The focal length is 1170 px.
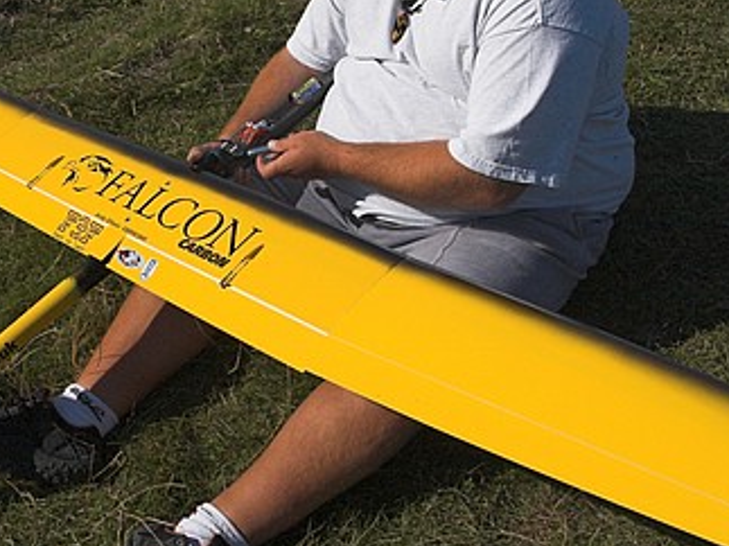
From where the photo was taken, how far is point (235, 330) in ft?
10.9

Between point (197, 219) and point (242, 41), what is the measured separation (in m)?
2.39

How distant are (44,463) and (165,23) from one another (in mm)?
3036

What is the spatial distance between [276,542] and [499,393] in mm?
856

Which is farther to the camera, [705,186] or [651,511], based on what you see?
[705,186]

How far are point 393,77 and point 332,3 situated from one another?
1.38 ft

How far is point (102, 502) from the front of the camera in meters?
3.54

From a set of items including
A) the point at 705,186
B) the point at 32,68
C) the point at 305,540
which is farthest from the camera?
the point at 32,68

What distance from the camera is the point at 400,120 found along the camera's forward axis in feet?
12.2

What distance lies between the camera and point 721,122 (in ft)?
17.0

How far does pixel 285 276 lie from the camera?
11.1 ft

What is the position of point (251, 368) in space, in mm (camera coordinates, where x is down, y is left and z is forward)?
(328, 388, 4007)

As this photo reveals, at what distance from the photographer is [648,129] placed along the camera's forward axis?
16.9 feet

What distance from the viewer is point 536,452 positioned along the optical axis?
2967mm

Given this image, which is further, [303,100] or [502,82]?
[303,100]

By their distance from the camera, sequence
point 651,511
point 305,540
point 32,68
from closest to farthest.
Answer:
point 651,511 → point 305,540 → point 32,68

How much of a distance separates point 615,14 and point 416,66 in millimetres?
606

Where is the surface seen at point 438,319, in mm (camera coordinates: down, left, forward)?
(124, -197, 3232)

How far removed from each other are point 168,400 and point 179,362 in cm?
13

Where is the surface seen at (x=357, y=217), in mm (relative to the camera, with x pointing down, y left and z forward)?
(-182, 25, 3855)

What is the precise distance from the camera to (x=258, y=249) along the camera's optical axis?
3476 mm

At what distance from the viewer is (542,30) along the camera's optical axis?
130 inches

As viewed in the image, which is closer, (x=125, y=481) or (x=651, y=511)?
(x=651, y=511)
